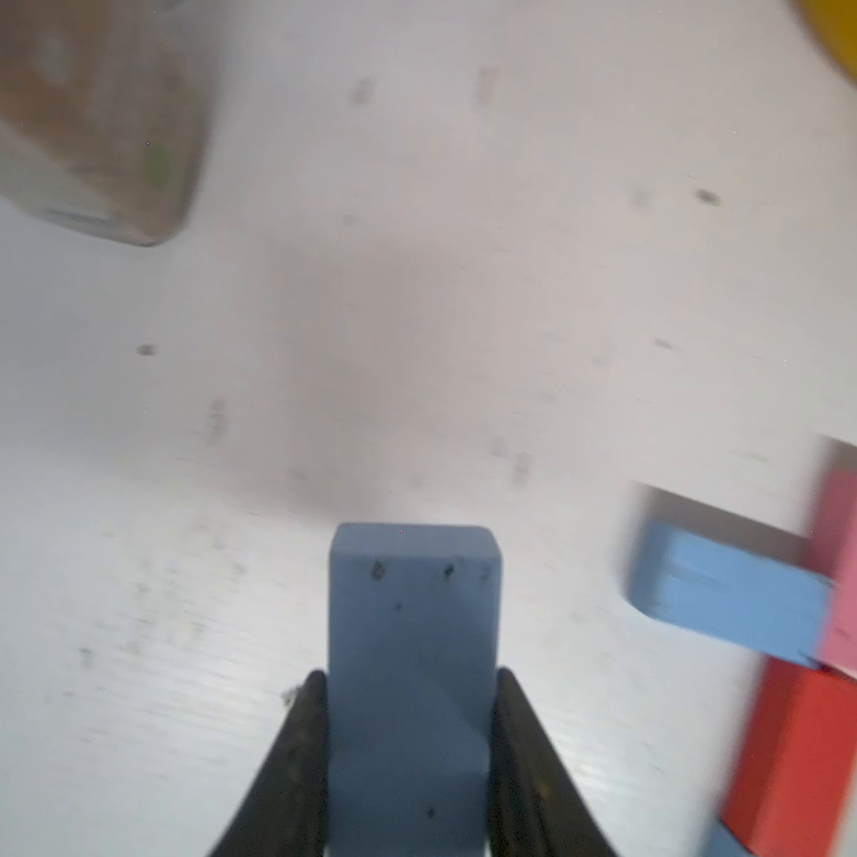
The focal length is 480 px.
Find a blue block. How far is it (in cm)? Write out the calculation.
Location: (412, 578)
Edges: (329, 689), (494, 693)
Size in pixels = √((494 - 329)² + (693 - 689)²) = 165 px
Actual size ≈ 2.7 cm
Depth = focal length · actual size / size in pixels = 480 · 2.7 / 165 = 7.9 cm
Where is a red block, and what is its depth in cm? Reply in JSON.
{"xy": [812, 712], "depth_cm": 15.6}
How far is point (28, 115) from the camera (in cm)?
8.2
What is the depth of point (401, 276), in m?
0.155
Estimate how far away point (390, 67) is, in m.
0.153
